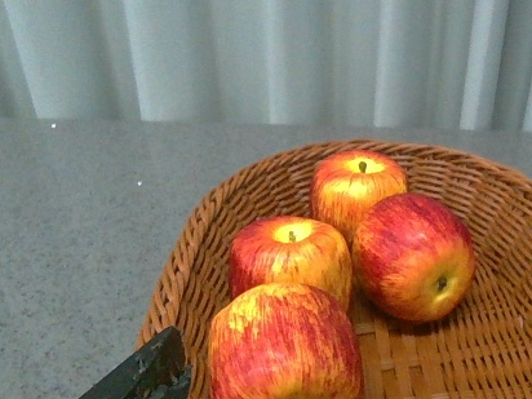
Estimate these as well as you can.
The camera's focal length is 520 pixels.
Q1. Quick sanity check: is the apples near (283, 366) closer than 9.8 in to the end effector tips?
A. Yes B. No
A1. A. Yes

